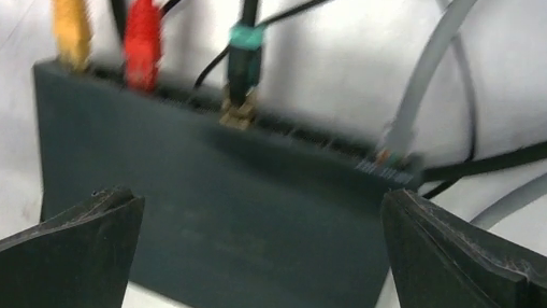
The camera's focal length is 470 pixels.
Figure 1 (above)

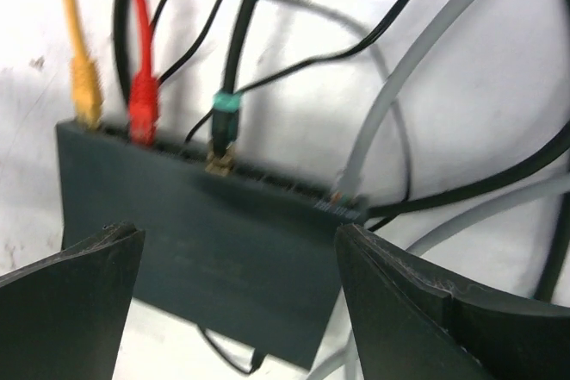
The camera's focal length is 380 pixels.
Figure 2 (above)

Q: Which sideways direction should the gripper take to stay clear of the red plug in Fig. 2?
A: right
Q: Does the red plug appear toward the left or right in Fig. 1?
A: left
